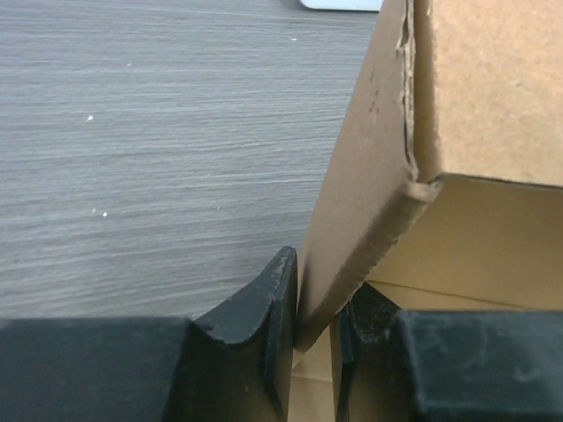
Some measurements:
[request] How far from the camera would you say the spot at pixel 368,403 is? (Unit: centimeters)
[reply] 5.7 centimeters
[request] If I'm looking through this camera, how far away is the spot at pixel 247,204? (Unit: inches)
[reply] 9.4 inches
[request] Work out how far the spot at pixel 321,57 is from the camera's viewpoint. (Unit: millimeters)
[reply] 318 millimeters
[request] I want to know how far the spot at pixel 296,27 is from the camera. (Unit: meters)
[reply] 0.331 meters
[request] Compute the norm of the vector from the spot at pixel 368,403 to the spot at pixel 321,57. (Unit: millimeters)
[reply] 306 millimeters
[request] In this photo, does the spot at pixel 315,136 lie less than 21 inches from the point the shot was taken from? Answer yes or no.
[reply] Yes
